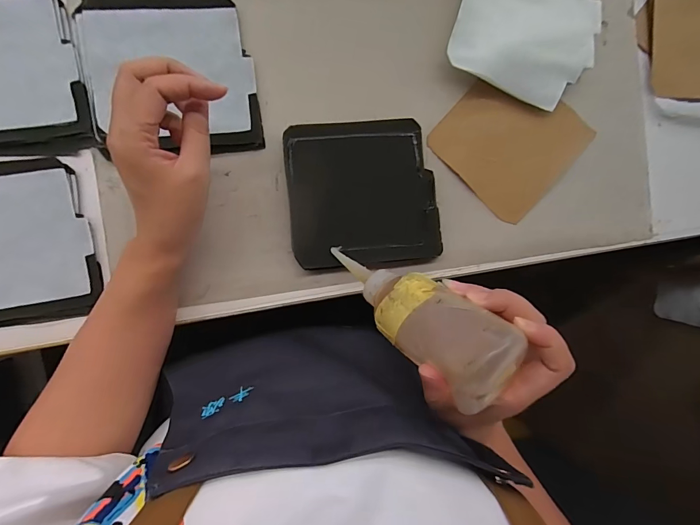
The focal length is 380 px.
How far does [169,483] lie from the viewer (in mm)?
205

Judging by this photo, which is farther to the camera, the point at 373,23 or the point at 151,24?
the point at 373,23

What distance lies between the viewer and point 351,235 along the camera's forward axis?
0.351 meters

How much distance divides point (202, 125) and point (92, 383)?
0.212 metres

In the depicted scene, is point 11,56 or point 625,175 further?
point 625,175

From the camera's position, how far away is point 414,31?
1.217ft

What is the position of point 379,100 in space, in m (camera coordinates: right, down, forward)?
(0.028, -0.158, 0.367)

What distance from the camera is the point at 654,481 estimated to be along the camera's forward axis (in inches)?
27.06

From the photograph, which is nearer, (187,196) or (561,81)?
(187,196)

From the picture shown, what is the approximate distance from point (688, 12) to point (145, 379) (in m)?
0.624

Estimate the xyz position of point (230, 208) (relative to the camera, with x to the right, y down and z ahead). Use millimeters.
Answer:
(-110, -50, 346)

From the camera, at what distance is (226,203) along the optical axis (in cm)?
34.6

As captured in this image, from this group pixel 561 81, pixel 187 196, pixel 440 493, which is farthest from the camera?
pixel 561 81

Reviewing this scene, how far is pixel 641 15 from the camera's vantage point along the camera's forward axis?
0.392 metres

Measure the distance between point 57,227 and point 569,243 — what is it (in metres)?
0.478

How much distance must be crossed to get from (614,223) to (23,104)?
22.05 inches

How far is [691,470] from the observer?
612 millimetres

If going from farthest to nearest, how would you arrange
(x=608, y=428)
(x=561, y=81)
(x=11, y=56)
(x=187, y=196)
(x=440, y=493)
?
(x=608, y=428)
(x=561, y=81)
(x=11, y=56)
(x=187, y=196)
(x=440, y=493)

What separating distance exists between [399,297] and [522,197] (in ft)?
0.654

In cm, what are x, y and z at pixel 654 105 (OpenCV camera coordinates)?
(31.7, -16.4, 39.2)

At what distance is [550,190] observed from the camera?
1.251ft

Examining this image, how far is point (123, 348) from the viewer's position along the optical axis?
0.958ft

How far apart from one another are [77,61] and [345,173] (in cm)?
24.5
